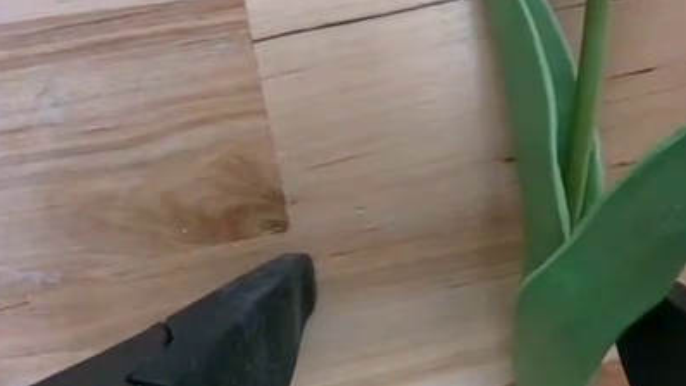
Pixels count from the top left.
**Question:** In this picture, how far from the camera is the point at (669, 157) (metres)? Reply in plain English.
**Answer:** Looks like 0.071m.

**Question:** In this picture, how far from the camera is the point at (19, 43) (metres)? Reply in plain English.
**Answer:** Looks like 0.099m.

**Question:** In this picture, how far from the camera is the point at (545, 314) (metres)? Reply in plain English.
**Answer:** Looks like 0.098m.

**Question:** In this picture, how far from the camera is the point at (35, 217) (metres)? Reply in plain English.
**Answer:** Looks like 0.106m.

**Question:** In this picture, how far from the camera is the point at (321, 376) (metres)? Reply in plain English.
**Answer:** Looks like 0.116m.

